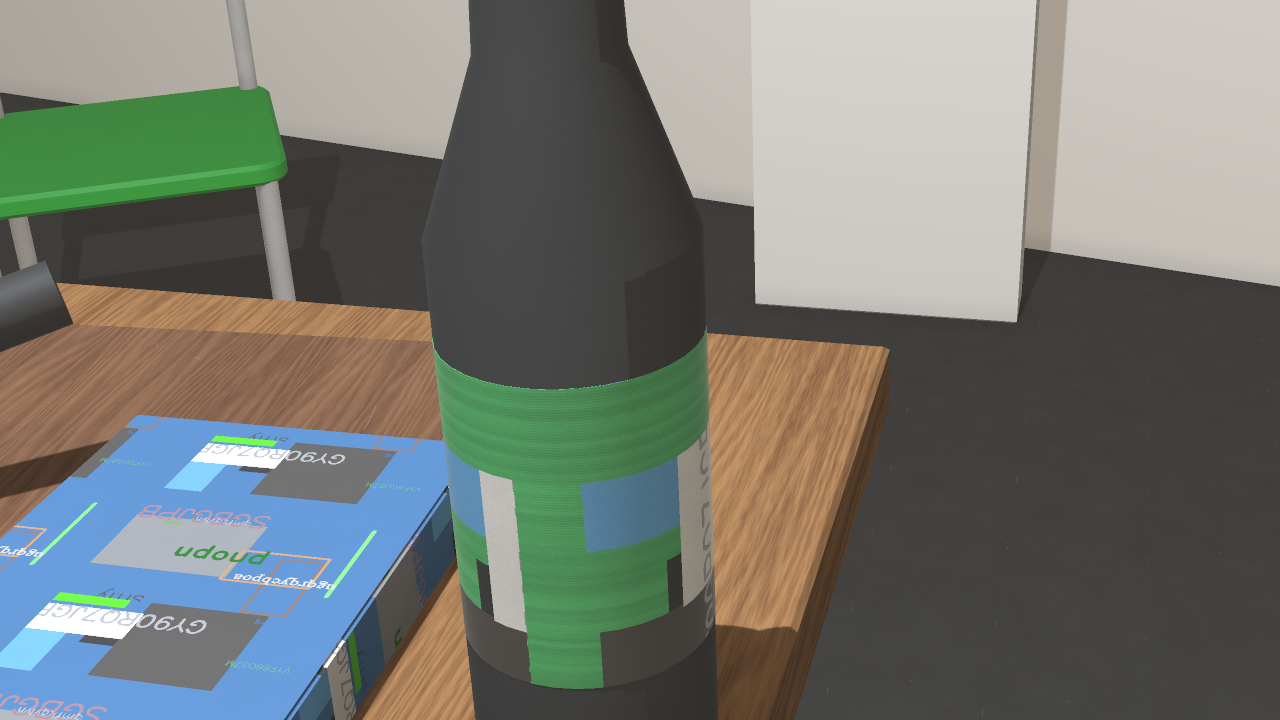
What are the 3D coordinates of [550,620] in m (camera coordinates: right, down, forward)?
(-0.020, 0.057, 0.355)

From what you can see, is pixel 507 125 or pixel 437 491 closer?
pixel 507 125

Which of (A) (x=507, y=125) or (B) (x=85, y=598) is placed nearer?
(A) (x=507, y=125)

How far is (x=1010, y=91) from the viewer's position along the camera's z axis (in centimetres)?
255.1

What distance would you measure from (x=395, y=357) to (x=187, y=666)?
0.224m

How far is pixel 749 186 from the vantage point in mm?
3257

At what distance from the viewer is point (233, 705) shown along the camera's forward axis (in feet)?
1.277

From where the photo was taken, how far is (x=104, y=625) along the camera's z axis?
0.422 metres

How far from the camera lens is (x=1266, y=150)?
2.724 meters

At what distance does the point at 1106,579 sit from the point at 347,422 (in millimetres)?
1640

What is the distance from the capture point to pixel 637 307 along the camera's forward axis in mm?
326

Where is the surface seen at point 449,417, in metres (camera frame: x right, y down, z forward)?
(-0.041, 0.012, 0.350)

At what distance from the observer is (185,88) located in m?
3.939

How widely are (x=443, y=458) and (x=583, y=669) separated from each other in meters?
0.147

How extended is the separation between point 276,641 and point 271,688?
2.0 cm

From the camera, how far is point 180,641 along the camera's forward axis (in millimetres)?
414

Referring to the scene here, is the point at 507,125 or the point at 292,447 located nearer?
the point at 507,125

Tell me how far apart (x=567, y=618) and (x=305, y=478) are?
159mm

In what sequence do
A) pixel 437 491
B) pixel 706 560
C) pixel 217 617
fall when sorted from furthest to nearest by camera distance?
pixel 437 491
pixel 217 617
pixel 706 560

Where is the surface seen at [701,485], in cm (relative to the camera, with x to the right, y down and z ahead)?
(1.4, 2.8, 36.0)

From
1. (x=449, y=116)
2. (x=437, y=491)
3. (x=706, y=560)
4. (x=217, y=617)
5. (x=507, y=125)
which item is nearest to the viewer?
(x=507, y=125)

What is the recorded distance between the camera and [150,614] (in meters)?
0.426

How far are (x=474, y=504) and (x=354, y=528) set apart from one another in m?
0.117
